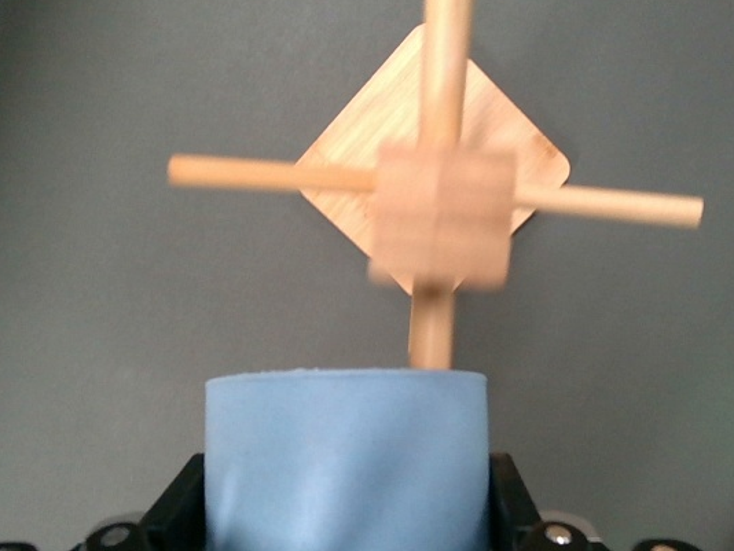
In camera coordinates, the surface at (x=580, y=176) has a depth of 41.6 centimetres.
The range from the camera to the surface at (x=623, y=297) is 43.0 centimetres.
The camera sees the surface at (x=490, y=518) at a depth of 13.1 centimetres.
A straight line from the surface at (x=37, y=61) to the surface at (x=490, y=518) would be 47.6 centimetres long.
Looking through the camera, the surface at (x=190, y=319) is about 45.8 centimetres away.
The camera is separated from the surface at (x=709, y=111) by 40.1 centimetres.
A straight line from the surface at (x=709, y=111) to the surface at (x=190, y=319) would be 44.8 centimetres long.
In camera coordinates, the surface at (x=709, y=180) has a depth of 41.0 centimetres.
